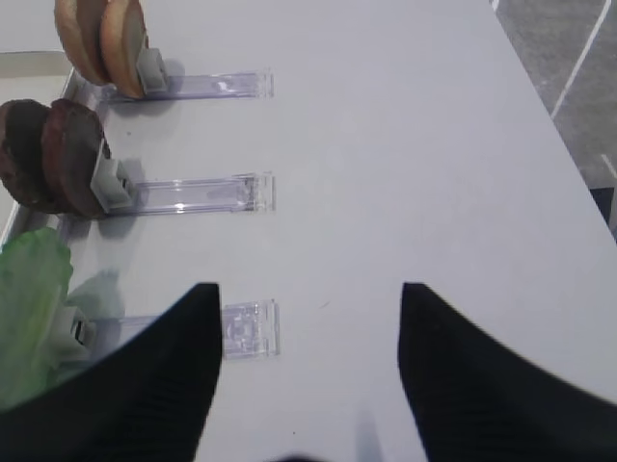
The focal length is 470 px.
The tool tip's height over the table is 20 cm.
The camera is 32 cm above the table.
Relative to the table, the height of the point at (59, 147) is 9 cm.
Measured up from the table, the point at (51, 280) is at 6 cm.
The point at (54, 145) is 9 cm above the table.
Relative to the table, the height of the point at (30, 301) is 7 cm.
